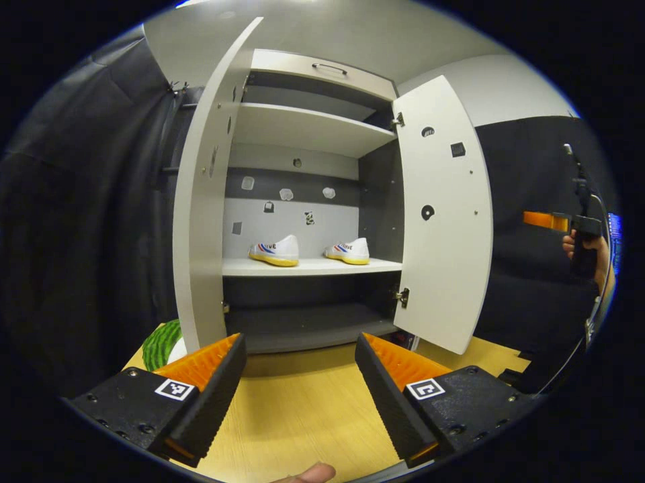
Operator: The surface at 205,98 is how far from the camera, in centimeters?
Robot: 13.5 cm.
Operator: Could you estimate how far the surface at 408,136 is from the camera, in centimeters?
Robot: 50.2 cm.
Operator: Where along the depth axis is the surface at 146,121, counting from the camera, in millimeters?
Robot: 514 mm.
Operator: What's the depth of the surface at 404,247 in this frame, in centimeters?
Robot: 55.8 cm.
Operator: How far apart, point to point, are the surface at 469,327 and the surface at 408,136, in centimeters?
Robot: 55.6 cm.
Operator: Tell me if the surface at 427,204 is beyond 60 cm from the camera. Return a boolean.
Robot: False
